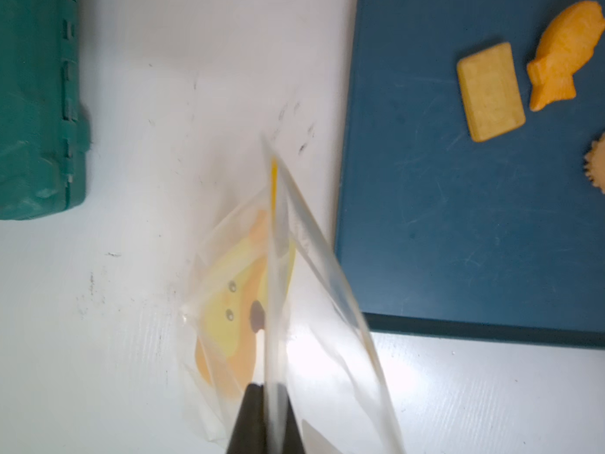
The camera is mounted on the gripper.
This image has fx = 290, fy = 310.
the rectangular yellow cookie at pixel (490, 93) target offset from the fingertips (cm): 16.0 to the right; 7.7 up; 16.6 forward
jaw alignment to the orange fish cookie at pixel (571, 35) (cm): 20.4 to the right; 11.1 up
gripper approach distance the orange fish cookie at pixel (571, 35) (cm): 16.8
